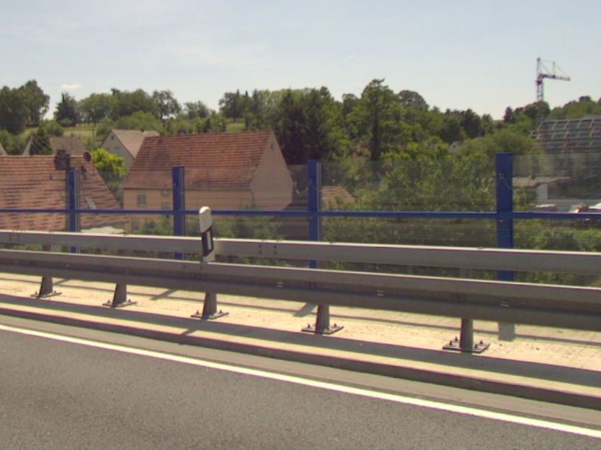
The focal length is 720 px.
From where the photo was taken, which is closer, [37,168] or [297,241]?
[297,241]

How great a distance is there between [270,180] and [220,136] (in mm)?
6998

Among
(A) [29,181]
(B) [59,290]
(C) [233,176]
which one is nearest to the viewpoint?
(B) [59,290]

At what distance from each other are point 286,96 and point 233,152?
46.2 feet

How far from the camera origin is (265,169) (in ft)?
223

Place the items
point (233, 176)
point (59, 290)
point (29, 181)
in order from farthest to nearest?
point (233, 176) → point (29, 181) → point (59, 290)

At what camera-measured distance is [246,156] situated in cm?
6816

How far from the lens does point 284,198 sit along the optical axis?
7166cm

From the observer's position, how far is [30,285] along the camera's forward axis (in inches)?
386

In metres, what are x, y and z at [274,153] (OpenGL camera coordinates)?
(-2.47, 6.61, -69.49)

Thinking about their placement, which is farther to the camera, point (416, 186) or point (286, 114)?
point (286, 114)

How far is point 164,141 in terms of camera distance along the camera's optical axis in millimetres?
74104

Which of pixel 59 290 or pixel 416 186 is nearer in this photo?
pixel 59 290

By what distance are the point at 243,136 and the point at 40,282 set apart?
6163 centimetres

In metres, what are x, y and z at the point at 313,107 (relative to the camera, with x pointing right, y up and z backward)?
(1.35, 12.48, -79.98)

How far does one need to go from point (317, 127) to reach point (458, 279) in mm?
72824

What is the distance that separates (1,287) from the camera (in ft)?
31.7

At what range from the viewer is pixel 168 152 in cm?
7262

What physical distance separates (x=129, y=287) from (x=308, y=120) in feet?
227

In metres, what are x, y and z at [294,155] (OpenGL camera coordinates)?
(-0.74, 7.19, -78.57)

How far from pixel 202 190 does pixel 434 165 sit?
31006 millimetres

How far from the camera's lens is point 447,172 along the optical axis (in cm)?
3921

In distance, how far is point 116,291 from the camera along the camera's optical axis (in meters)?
9.16
